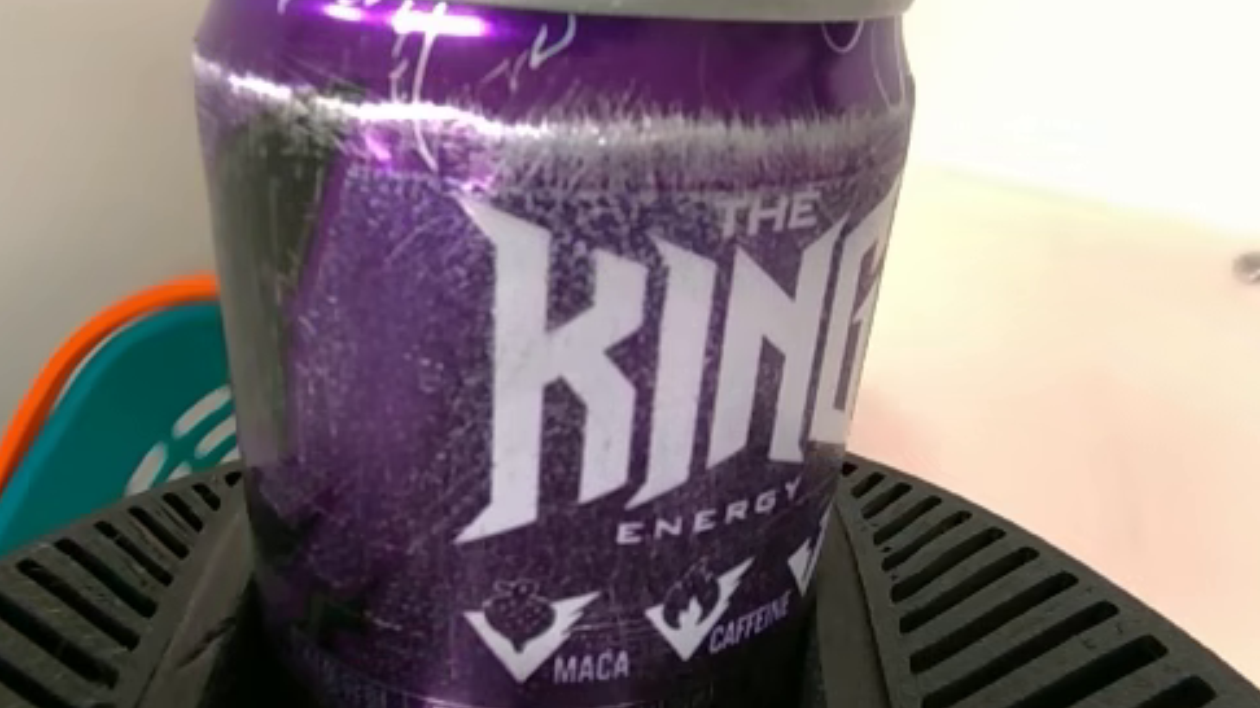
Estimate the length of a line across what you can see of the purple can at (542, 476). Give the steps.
Actual span: about 5.1 cm
Edge pixels: (246, 468), (832, 484)
Span in pixels = sqrt((832 - 246)^2 + (484 - 468)^2) = 586 px
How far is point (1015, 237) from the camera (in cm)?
43.9
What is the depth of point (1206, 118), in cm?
39.0
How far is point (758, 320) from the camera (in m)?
0.073
